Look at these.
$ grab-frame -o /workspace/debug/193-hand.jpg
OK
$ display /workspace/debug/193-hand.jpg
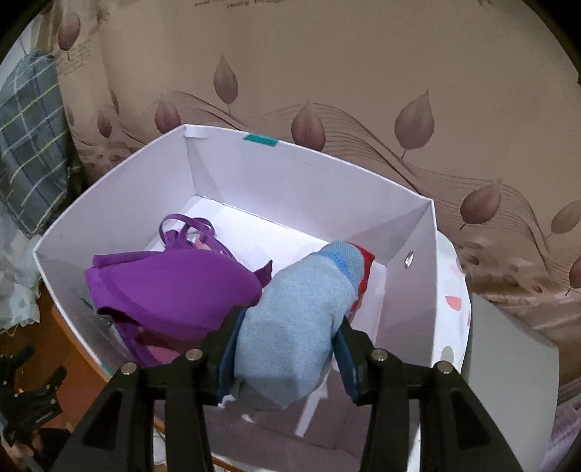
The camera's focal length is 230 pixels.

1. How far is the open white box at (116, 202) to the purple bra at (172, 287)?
It comes to 5.5 in.
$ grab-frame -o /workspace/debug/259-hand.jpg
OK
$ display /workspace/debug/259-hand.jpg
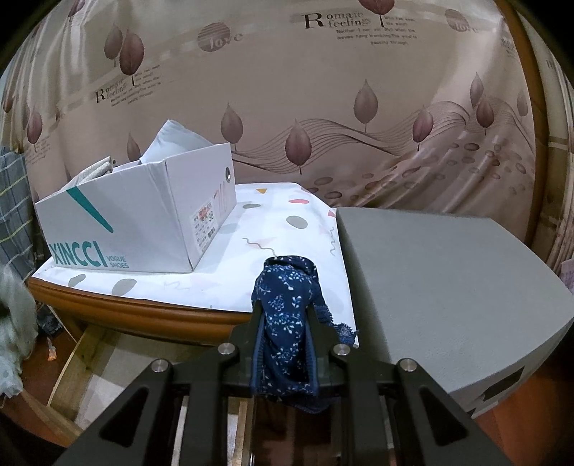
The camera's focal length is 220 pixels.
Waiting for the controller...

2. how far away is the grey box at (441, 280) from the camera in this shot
Depth: 8.9 in.
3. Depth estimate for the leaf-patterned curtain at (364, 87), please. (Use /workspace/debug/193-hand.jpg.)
Roughly 9.4 in from the viewpoint.
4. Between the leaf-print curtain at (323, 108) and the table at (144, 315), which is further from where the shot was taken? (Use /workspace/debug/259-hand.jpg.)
The leaf-print curtain is further.
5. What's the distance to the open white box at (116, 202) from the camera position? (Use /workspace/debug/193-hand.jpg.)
It's about 7.2 in away.
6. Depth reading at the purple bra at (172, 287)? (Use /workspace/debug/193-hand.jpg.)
The depth is 4.8 in.
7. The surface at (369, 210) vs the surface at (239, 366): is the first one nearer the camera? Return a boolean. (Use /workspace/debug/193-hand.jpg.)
false
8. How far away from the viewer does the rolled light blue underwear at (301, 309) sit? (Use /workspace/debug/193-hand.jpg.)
Roughly 3.7 in.
